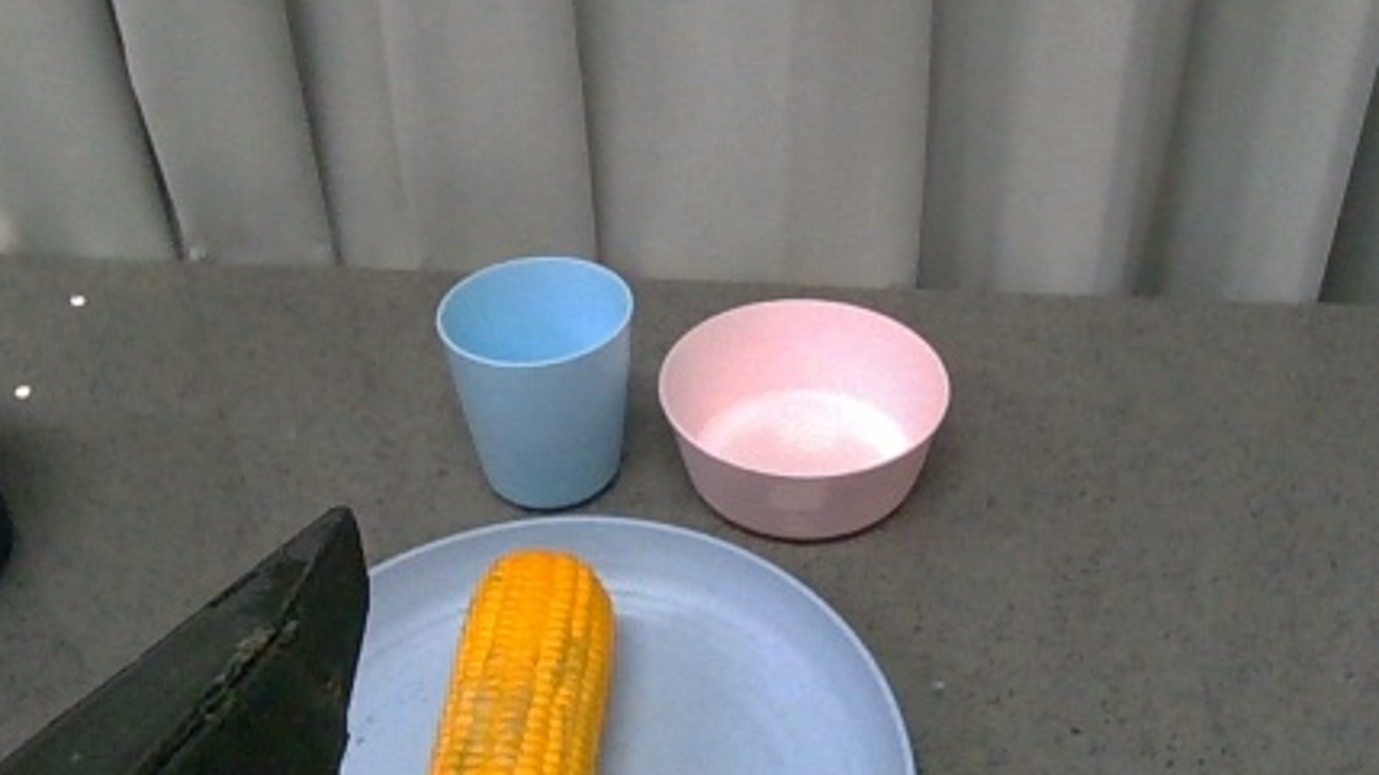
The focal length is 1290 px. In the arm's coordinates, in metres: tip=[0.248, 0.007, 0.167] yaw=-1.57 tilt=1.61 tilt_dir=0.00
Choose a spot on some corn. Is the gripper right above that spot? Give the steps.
Corn: pixel (519, 734)
Going straight down, the gripper lands: below the picture
Error right in the picture: about -0.083 m
Error up in the picture: about 0.188 m
Picture right, in the arm's axes = (cos(yaw), sin(yaw)) = (cos(-1.57), sin(-1.57)) = (0.001, -1.000)
Picture up, in the arm's axes = (-sin(yaw), cos(yaw)) = (1.000, 0.001)
Move = error right * picture right + error up * picture up = -0.083 * (0.001, -1.000) + 0.188 * (1.000, 0.001) = (0.188, 0.083) m
Target = tip + move = (0.248, 0.007) + (0.188, 0.083) = (0.436, 0.090) m
Length of the move = sqrt(0.188^2 + 0.083^2) = 0.206 m
Lined up (within 0.02 m)? 0.206 >= 0.02, so no
